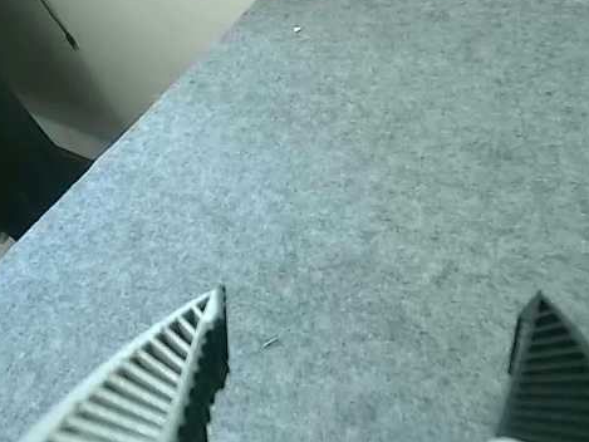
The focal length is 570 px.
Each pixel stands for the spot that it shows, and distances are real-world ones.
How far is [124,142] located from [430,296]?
0.31 metres

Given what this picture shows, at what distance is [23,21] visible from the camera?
1.15 m

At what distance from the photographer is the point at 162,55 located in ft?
3.08

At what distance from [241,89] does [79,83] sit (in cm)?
86.4

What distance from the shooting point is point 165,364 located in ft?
0.33

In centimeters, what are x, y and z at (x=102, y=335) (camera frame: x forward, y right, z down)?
(38.1, -12.9, 7.7)

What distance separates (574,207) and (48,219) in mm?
393

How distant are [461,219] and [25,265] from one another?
1.075 feet

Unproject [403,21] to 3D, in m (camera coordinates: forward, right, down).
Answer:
(0.499, 0.097, -0.176)

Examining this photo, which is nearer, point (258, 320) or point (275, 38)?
point (258, 320)

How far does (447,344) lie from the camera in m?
0.31

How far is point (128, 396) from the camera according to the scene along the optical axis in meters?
0.09

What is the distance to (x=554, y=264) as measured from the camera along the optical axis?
326 mm

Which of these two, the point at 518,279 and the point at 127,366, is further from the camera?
the point at 518,279

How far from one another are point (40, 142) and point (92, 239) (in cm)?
86.5

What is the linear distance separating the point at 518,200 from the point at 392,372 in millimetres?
137

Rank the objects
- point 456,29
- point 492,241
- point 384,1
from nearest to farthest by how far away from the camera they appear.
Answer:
1. point 492,241
2. point 456,29
3. point 384,1

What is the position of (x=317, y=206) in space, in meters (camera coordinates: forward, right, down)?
(0.398, 0.016, -0.010)

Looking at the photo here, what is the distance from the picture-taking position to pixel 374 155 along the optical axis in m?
0.41

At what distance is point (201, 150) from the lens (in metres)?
0.47

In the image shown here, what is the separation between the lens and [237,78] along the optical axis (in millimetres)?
516

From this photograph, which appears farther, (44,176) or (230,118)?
(44,176)

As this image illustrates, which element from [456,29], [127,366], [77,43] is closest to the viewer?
[127,366]
